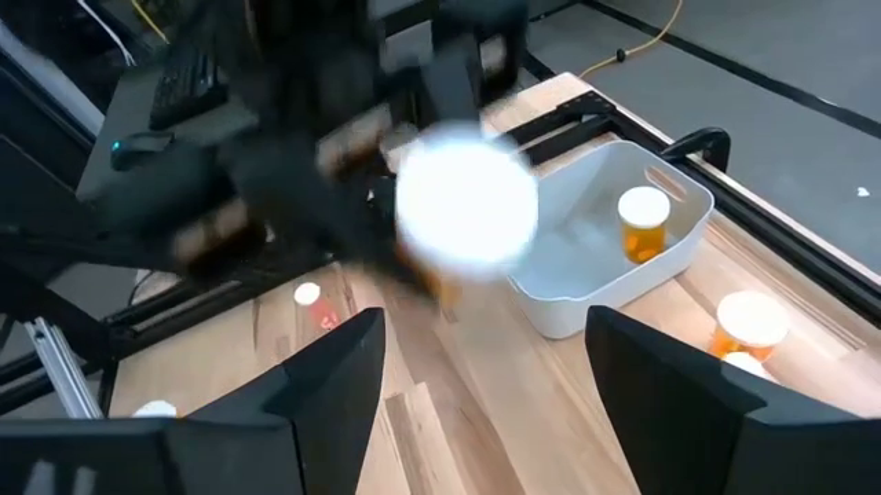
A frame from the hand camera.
Query: To push the white bin seen at column 576, row 274 off the farther of the photo's left and right edges, which side of it do I poke, right or left?
Result: right
Query: Is it false that the white bin seen at column 576, row 274 is bigger than the white cap seen at column 643, row 204 in real life?
Result: no
